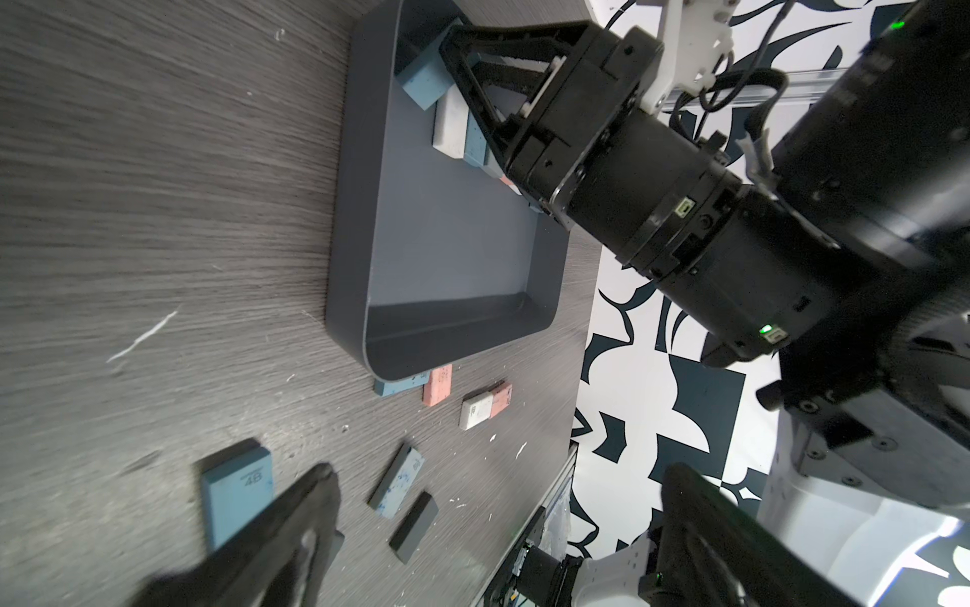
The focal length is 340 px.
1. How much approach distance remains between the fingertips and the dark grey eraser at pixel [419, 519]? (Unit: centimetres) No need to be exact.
11
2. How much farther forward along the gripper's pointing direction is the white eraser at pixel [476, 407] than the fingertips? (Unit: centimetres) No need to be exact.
19
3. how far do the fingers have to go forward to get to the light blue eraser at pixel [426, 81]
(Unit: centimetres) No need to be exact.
16
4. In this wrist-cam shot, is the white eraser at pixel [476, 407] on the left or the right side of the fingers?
left
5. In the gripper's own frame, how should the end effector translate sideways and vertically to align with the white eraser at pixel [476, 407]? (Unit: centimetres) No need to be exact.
left 2, down 16
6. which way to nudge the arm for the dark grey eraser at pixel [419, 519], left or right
left
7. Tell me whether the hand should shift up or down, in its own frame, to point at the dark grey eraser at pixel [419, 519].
down
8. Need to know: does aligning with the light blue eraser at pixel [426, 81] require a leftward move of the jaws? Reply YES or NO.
YES.
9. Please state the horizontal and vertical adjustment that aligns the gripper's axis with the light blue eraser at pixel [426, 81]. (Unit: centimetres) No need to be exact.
left 4, up 10
